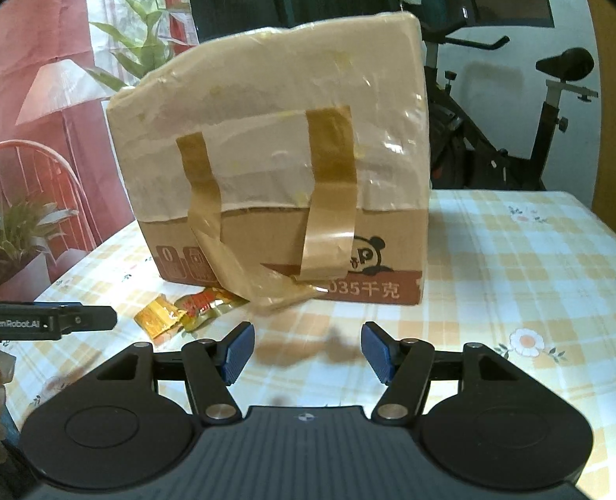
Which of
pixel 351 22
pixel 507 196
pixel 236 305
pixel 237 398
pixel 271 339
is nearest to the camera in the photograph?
pixel 351 22

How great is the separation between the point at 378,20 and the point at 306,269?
159 millimetres

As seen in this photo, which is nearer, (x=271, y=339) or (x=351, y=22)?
(x=351, y=22)

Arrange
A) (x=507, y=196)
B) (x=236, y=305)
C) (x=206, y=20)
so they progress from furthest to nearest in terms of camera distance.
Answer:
1. (x=206, y=20)
2. (x=507, y=196)
3. (x=236, y=305)

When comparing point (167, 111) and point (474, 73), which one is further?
point (474, 73)

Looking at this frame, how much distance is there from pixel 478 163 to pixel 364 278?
3.586ft

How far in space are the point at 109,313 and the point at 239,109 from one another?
182 millimetres

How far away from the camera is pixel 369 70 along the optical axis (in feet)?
0.482

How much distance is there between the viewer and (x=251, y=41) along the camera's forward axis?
0.494 feet

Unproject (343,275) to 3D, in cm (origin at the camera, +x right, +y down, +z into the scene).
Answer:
(2.2, 1.6, 17.8)

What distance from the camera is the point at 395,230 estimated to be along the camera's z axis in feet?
0.643

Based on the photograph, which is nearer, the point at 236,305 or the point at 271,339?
the point at 271,339

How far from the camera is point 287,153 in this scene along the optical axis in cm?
18.8

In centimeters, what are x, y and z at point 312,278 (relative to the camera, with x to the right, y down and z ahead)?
(0.3, 1.8, 18.0)

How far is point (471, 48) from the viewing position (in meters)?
0.981

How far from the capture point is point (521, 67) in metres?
0.814

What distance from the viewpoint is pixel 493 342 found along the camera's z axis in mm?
174

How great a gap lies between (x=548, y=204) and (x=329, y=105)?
403 mm

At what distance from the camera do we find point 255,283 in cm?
19.1

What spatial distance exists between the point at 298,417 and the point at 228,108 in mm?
192

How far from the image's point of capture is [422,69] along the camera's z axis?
0.142m

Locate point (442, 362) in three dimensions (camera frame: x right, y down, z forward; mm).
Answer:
(42, 35, 80)

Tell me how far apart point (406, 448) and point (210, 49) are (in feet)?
0.742
